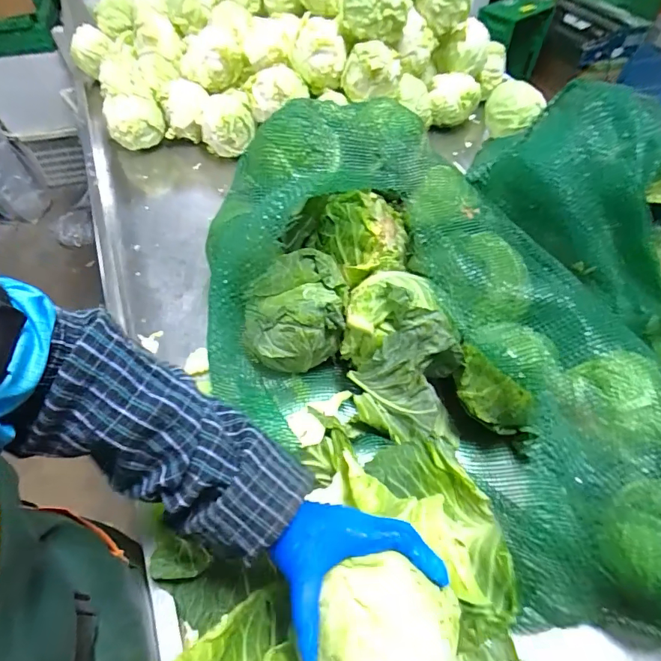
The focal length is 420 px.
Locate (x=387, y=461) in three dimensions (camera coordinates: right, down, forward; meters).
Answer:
(0.068, 0.158, 0.510)

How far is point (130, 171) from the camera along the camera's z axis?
0.990m

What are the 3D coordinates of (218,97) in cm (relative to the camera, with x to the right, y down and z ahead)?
(-24.6, -51.2, 92.9)

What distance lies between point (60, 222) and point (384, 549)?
6.699 ft

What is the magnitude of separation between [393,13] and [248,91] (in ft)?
1.164

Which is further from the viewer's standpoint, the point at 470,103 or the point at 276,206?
the point at 470,103

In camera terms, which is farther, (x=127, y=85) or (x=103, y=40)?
(x=103, y=40)

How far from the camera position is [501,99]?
99.6 cm

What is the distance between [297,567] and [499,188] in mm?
620

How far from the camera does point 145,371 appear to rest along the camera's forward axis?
32.6 cm

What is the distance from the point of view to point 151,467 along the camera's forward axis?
0.339 m

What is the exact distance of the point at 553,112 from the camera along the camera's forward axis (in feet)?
2.142

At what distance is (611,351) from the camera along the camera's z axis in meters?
0.486

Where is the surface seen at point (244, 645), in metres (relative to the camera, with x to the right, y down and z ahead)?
(-0.084, 0.307, 0.413)

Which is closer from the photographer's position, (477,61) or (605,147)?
(605,147)

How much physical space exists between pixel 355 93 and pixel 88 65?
68.4 centimetres

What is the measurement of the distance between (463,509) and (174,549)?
0.327 metres

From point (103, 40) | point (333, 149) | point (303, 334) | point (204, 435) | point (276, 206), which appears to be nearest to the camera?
point (204, 435)

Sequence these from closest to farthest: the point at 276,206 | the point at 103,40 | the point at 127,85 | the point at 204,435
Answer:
the point at 204,435, the point at 276,206, the point at 127,85, the point at 103,40

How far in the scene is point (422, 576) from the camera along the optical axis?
342mm

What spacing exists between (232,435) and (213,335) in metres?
0.136

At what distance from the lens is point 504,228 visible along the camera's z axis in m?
0.614

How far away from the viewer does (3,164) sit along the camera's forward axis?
1717 millimetres
